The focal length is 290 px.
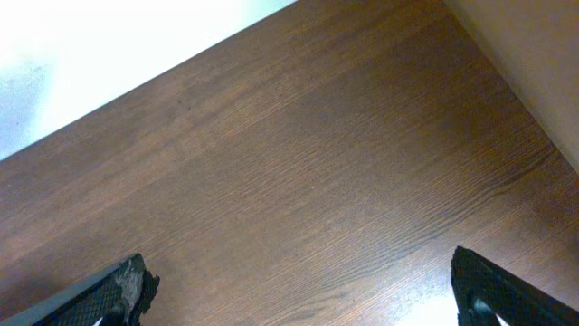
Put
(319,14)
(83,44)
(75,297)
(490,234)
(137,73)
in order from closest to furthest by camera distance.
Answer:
1. (75,297)
2. (83,44)
3. (490,234)
4. (137,73)
5. (319,14)

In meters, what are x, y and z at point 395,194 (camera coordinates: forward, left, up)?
(0.419, -0.156, -0.046)

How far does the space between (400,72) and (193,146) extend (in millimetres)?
337

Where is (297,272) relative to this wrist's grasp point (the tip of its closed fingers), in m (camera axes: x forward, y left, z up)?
(0.308, -0.014, -0.116)

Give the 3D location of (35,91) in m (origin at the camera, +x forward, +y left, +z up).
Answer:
(0.372, 0.322, 0.090)

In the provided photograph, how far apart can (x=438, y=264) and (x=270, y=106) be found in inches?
12.93

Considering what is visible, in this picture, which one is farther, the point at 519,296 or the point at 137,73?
the point at 137,73

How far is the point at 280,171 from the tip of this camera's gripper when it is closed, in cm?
33.5

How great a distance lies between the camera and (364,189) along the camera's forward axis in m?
0.421

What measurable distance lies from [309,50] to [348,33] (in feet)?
0.228

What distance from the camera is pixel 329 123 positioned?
1.447ft

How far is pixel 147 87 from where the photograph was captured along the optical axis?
45.9cm

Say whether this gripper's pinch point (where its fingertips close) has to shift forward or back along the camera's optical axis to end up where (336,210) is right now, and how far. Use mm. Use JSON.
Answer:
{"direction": "forward", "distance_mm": 322}

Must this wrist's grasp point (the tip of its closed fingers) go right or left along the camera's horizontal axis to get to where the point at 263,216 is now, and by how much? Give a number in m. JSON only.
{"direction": "left", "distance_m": 0.033}

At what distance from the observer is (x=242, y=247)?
1.345ft

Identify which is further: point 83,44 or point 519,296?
point 83,44

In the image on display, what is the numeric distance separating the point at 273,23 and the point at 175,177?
0.942 feet

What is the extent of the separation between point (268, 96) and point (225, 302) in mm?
302

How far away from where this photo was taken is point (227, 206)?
1.382ft

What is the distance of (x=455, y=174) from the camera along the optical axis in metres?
0.423

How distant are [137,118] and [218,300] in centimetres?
29.4

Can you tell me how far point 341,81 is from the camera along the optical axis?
454 millimetres

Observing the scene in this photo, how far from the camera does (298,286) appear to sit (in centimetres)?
39.9

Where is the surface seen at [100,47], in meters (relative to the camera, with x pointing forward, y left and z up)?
(0.364, 0.233, 0.143)

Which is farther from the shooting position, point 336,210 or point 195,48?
point 195,48

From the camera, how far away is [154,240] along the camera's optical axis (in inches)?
16.32

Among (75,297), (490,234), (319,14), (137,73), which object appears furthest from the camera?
(319,14)
